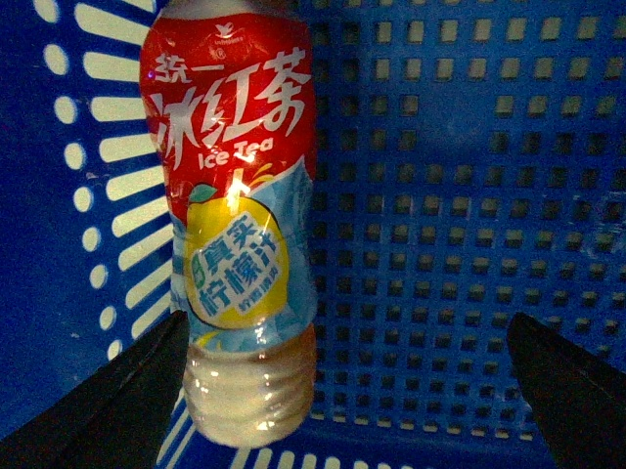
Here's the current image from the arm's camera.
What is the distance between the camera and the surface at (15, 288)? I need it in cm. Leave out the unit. 11.7
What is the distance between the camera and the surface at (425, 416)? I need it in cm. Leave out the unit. 24.1
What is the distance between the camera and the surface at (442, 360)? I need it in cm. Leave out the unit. 22.8
